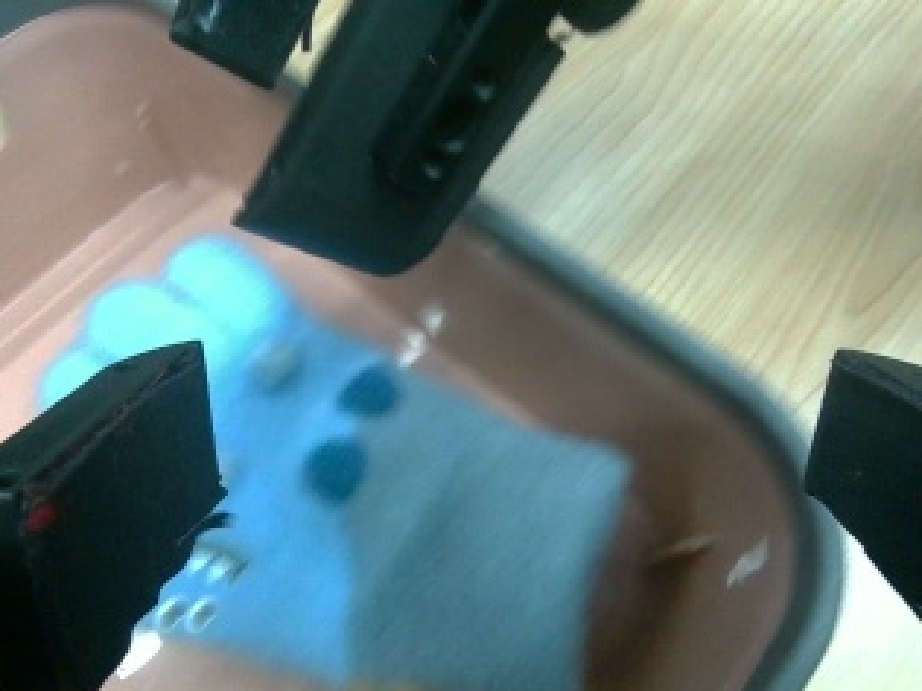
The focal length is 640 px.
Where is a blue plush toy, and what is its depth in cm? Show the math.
Position in the image: (398, 570)
Endpoints: (244, 655), (402, 372)
Size in pixels = sqrt((402 - 244)^2 + (655 - 372)^2) = 324 px
Physical size ≈ 7.0 cm
Depth = focal length * physical size / size in pixels = 640 * 7.0 / 324 = 13.8 cm
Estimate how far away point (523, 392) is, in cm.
19.8
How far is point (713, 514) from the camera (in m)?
0.152
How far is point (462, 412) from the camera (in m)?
0.147
